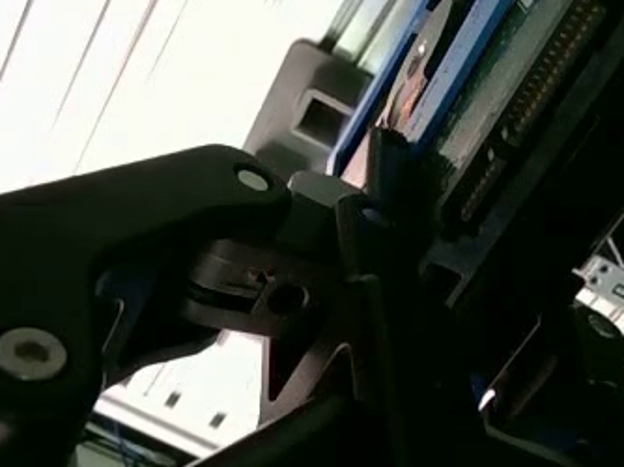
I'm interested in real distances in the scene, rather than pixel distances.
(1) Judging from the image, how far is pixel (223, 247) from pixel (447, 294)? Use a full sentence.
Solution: The real-world distance between pixel (223, 247) and pixel (447, 294) is approximately 4.1 centimetres.
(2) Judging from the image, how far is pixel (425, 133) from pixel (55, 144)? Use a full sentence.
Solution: The real-world distance between pixel (425, 133) and pixel (55, 144) is approximately 40.2 centimetres.
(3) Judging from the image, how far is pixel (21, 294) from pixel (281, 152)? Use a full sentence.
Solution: The real-world distance between pixel (21, 294) and pixel (281, 152) is approximately 40.7 centimetres.
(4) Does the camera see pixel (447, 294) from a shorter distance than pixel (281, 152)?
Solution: Yes.
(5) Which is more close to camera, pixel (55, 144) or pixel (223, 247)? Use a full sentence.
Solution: Looking at pixel (55, 144) and pixel (223, 247), the camera sits closer to pixel (223, 247).
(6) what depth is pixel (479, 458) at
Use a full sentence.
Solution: The camera sees pixel (479, 458) at a depth of 7.8 centimetres.
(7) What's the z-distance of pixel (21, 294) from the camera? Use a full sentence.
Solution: The scene depth at pixel (21, 294) is 7.9 centimetres.
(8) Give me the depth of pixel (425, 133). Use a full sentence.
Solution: Looking through the camera, pixel (425, 133) is about 15.6 centimetres away.
